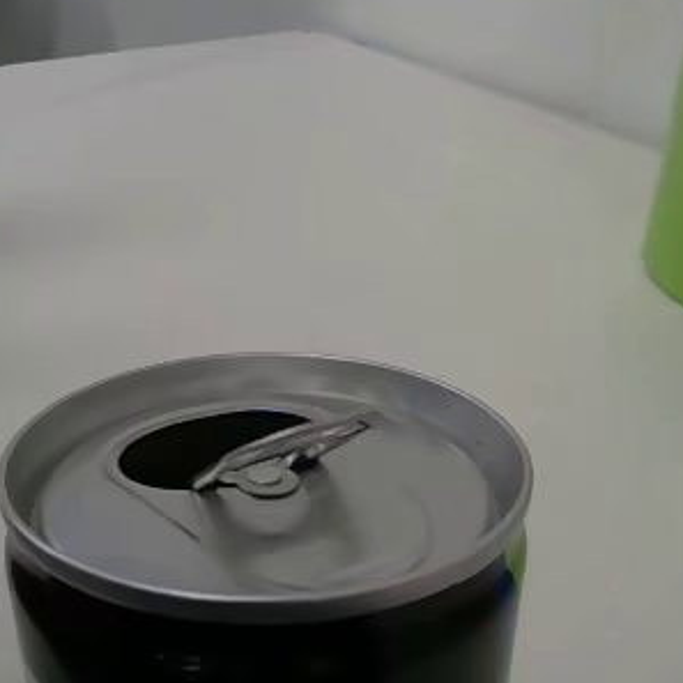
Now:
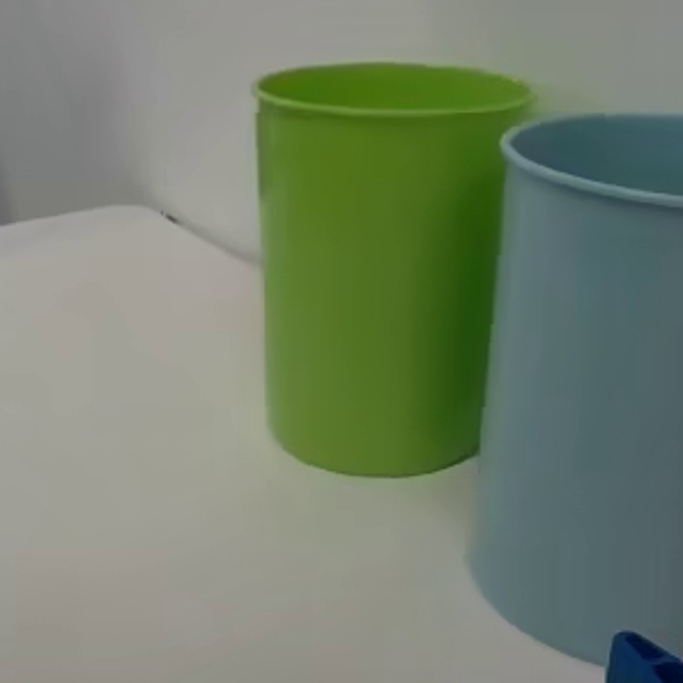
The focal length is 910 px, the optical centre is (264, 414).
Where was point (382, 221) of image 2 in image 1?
out of view
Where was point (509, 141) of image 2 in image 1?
out of view
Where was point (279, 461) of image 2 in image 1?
out of view
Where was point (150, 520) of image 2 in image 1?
[564, 412]
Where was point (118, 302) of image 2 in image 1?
[348, 127]
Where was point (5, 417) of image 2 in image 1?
[258, 258]
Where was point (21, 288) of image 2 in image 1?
[209, 109]
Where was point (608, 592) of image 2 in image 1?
out of view
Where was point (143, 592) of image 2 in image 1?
[625, 531]
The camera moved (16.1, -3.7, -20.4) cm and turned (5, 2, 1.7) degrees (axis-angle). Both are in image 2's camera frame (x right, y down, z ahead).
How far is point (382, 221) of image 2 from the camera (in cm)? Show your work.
Match in image 1: out of view, so can't triangulate
Depth: about 48.4 cm
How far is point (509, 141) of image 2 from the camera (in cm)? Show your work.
Match in image 1: out of view, so can't triangulate
Depth: about 39.7 cm
